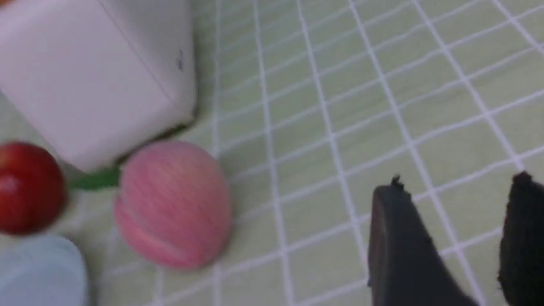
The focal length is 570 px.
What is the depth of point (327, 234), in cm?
33.8
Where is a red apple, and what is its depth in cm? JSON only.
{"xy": [18, 189], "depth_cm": 48.7}
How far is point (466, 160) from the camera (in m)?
0.323
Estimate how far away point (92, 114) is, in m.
0.475
